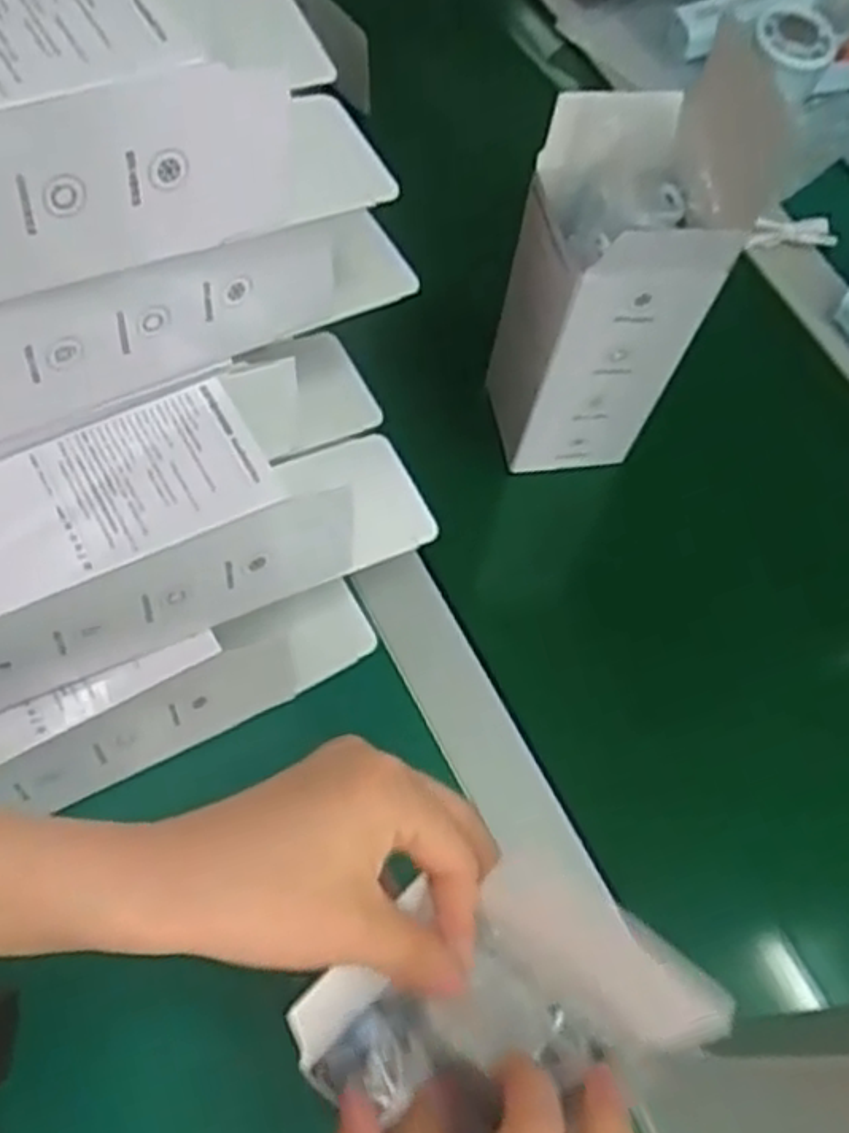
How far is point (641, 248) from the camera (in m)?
0.483
